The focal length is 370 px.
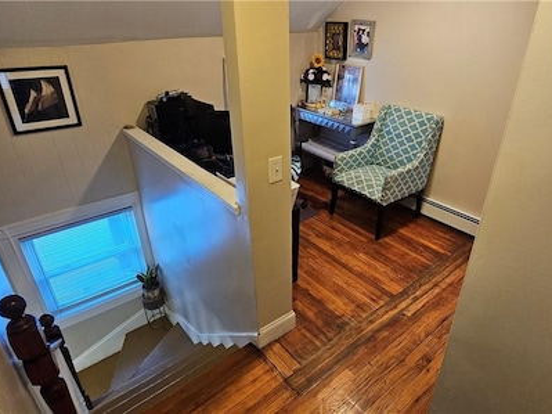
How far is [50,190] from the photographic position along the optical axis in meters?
3.07

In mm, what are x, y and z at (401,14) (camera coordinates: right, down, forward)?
(1041, -1581, 2969)

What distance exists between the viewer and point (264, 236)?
1832 millimetres

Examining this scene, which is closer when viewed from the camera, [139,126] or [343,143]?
[139,126]

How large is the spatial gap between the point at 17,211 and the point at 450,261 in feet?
11.0

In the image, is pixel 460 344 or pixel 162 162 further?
pixel 162 162

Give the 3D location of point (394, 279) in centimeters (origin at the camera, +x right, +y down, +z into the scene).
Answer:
(86, 52, 261)

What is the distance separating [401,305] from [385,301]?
11 centimetres

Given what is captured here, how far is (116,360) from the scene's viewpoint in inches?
146

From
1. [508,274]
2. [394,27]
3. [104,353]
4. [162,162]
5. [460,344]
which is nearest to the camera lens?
[508,274]

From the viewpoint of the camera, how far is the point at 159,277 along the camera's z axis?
3.80 meters

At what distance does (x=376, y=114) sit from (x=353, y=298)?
6.15 ft

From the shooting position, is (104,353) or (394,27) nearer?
(394,27)

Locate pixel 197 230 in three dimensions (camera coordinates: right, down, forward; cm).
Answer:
(-50, 15, 242)

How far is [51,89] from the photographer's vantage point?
2.80 metres

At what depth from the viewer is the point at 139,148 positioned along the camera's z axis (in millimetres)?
3012

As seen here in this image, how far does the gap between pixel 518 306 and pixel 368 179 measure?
2.35 meters

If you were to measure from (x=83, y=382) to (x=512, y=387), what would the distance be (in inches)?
146

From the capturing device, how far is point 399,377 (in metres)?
1.86

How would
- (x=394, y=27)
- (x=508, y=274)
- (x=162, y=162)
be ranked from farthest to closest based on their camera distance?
(x=394, y=27)
(x=162, y=162)
(x=508, y=274)

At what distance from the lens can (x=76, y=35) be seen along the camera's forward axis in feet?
8.67

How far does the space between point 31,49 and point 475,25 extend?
10.2 feet

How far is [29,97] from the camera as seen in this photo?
2.76 m
